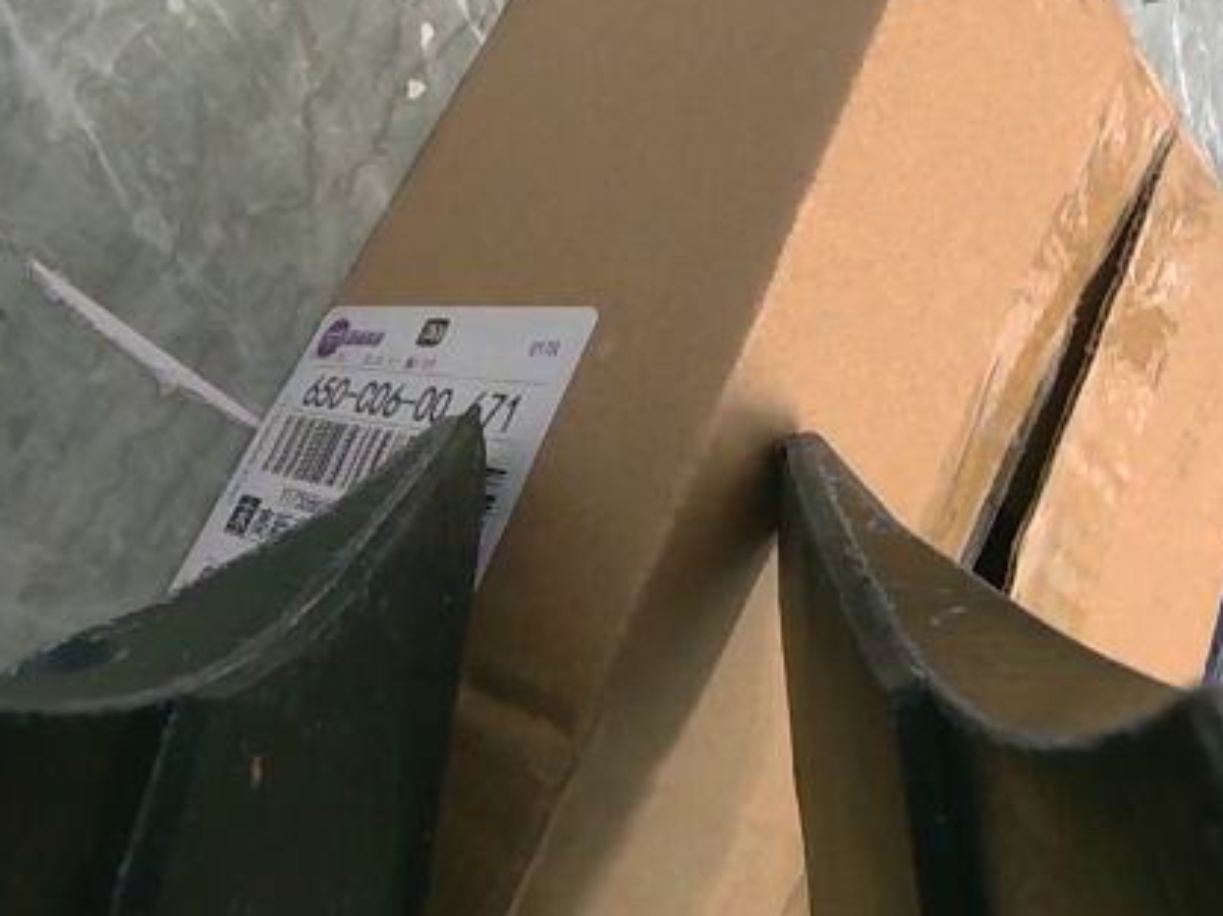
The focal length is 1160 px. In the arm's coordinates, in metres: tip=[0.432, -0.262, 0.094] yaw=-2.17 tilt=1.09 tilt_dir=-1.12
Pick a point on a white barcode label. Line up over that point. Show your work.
White barcode label: at (384, 369)
Going straight down, the gripper lands at: (625, 453)
Offset right in the picture ~ -0.003 m
Offset up in the picture ~ 0.009 m
Picture right, in the arm's axes = (cos(yaw), sin(yaw)) = (cos(-2.17), sin(-2.17)) = (-0.564, -0.826)
Picture up, in the arm's axes = (-sin(yaw), cos(yaw)) = (0.826, -0.564)
Move = offset right * picture right + offset up * picture up = -0.003 * (-0.564, -0.826) + 0.009 * (0.826, -0.564) = (0.009, -0.003) m
Goal = tip + move = (0.432, -0.262) + (0.009, -0.003) = (0.441, -0.265) m
Length of the move = sqrt(0.009**2 + (-0.003)**2) = 0.009 m
Lined up to begin with (within 0.02 m)? 0.009 < 0.02, so yes
